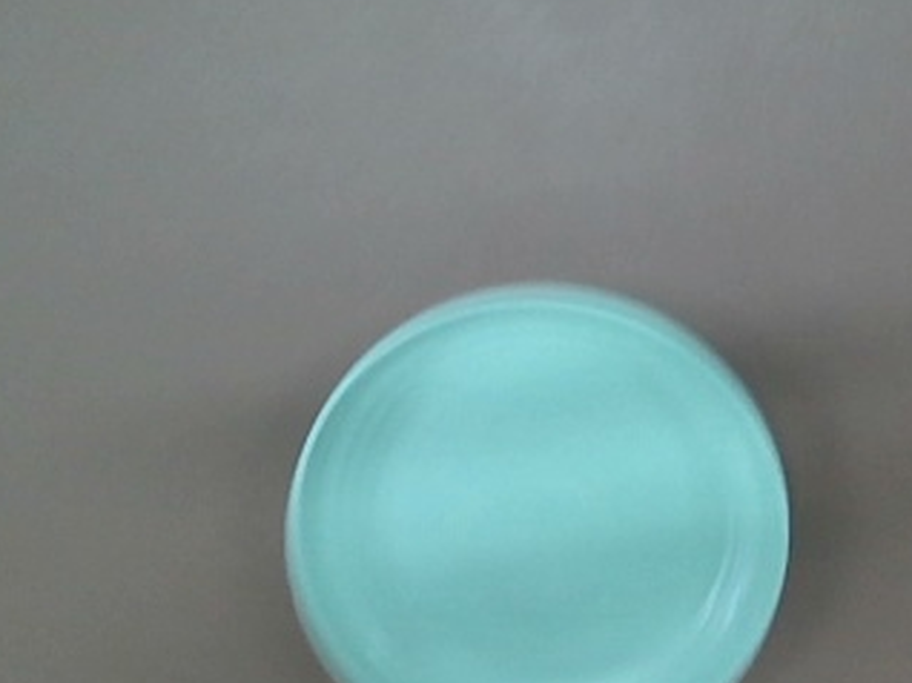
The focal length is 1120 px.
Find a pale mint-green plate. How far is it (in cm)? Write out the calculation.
Position in the image: (537, 512)
Edges: (288, 532), (787, 532)
Span in the image = 787 - 288 = 499 px
Actual span ~ 19.6 cm
Distance = focal length * actual span / span in the image = 1120 * 19.6 / 499 = 44.0 cm
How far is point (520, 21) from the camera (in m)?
0.42
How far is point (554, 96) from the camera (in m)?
0.42
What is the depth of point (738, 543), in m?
0.45
